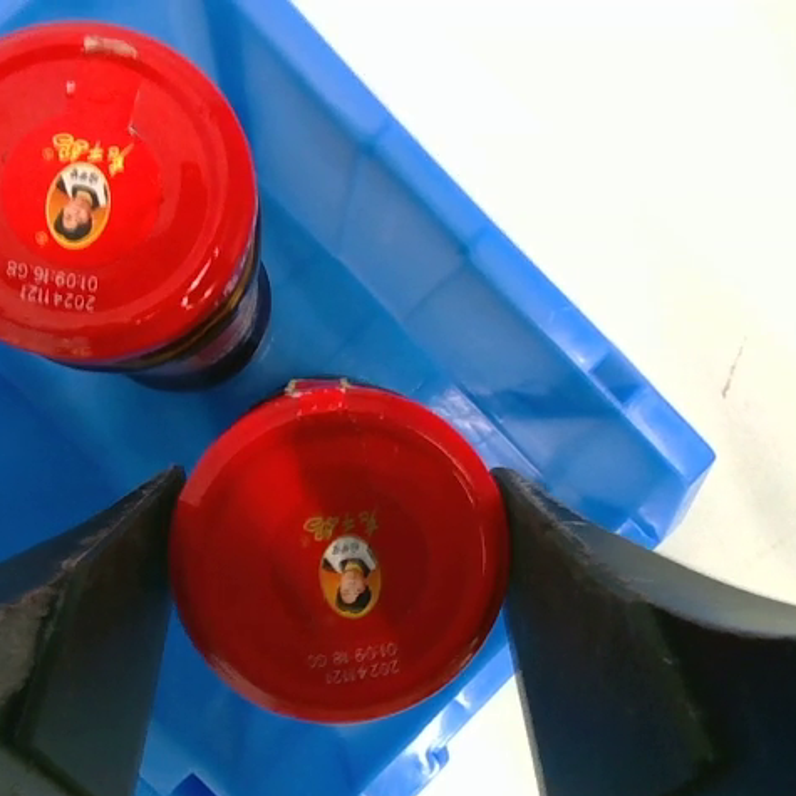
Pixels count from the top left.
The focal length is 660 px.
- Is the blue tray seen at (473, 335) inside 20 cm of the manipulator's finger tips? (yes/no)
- Yes.
